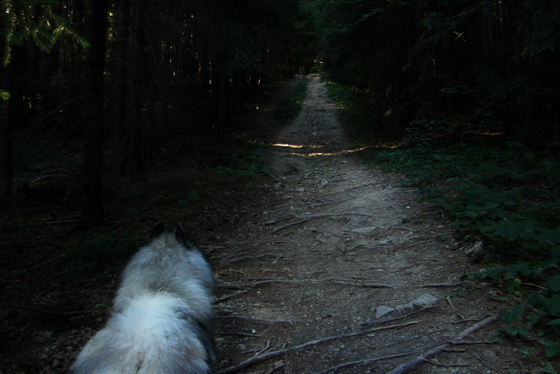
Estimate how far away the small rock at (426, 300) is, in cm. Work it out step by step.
Edge pixels: (411, 303), (437, 298)
Real size ≈ 31.5 cm
Size in pixels = √((437 − 411)² + (303 − 298)²) = 26 px
Focal length ≈ 340 px
Depth = focal length × real size ÷ size in pixels = 340 × 31.5 ÷ 26 = 411.9 cm
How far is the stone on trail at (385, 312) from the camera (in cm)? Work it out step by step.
Edge pixels: (375, 316), (394, 308)
Real size ≈ 24.1 cm
Size in pixels = √((394 − 375)² + (316 − 308)²) = 21 px
Depth = focal length × real size ÷ size in pixels = 340 × 24.1 ÷ 21 = 390.2 cm
